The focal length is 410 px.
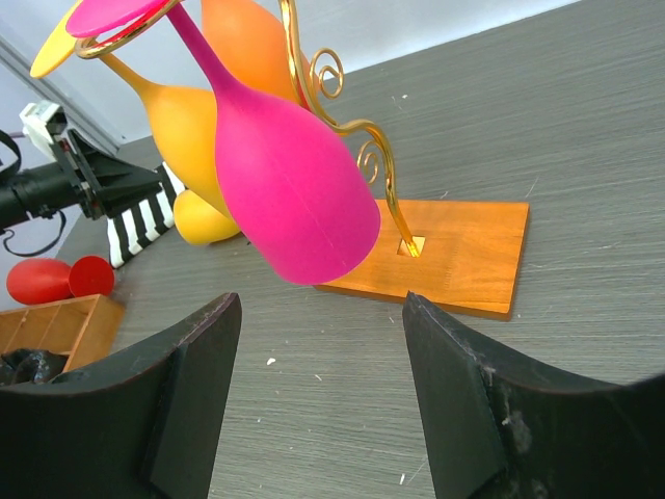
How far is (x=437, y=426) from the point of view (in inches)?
4.21

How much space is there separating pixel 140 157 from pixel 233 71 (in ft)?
2.166

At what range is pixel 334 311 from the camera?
0.453 metres

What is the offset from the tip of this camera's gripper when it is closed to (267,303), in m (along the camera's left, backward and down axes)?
(0.071, -0.351, 0.042)

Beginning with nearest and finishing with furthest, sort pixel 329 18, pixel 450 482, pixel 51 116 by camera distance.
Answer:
pixel 450 482 < pixel 51 116 < pixel 329 18

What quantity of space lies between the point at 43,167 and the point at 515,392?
0.578 m

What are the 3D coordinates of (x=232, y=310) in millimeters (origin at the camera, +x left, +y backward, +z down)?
(32, -140, 19)

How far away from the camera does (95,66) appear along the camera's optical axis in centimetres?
81.5

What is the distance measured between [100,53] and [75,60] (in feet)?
2.739

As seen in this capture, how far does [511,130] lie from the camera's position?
18.89 inches

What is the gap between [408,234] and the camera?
415 mm

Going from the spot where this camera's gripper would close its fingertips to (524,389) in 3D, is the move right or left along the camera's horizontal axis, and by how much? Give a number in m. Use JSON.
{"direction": "right", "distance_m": 0.032}

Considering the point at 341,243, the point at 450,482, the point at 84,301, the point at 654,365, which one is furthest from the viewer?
the point at 84,301

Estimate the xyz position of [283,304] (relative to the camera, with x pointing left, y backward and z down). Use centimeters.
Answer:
(5.2, -49.0, 6.0)

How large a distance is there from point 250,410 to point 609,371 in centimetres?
33.0

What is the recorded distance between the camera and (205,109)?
0.286 meters

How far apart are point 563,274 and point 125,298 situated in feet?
1.956

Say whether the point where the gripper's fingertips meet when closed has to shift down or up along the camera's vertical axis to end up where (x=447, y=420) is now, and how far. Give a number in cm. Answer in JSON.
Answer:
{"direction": "down", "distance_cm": 2.2}

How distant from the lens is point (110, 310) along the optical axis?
595 mm

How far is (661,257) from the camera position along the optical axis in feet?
1.109

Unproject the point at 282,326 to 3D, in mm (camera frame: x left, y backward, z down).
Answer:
(52, -472, 84)

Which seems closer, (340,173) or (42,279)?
(340,173)

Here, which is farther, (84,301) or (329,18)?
(329,18)

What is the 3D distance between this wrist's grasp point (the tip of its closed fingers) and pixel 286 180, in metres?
0.077

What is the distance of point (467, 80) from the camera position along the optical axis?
0.561 m

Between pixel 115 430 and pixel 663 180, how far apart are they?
18.51 inches

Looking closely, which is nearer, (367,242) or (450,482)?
(450,482)
